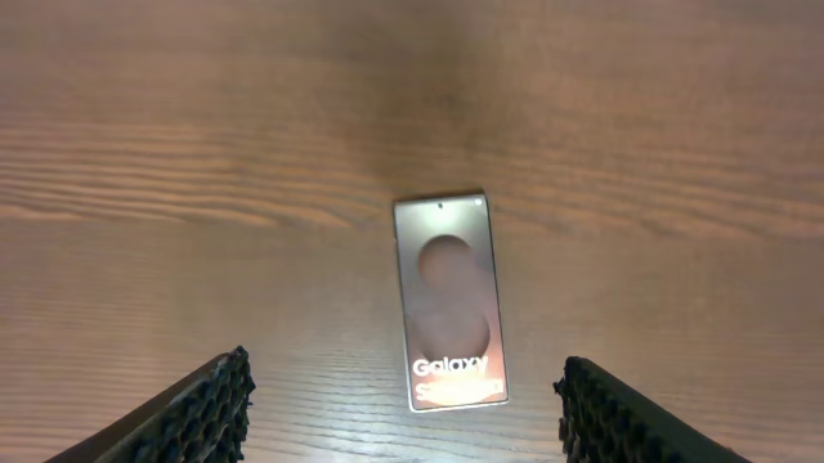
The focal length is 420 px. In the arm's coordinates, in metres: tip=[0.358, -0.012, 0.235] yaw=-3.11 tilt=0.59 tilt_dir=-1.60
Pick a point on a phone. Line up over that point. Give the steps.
Phone: pixel (449, 302)
Going straight down, the gripper lands at: (401, 313)
Offset right in the image: about 0.037 m
Offset up in the image: about 0.009 m
Image right, in the arm's axes = (cos(yaw), sin(yaw)) = (cos(-3.11), sin(-3.11)) = (-1.000, -0.032)
Image up, in the arm's axes = (-sin(yaw), cos(yaw)) = (0.032, -1.000)
Move = offset right * image right + offset up * image up = 0.037 * (-1.000, -0.032) + 0.009 * (0.032, -1.000) = (-0.037, -0.010) m
New position = tip + move = (0.358, -0.012) + (-0.037, -0.010) = (0.321, -0.022) m
Distance to move = sqrt((-0.037)^2 + (-0.010)^2) = 0.038 m
Lined up before moving (within 0.02 m)? 0.038 >= 0.02, so no
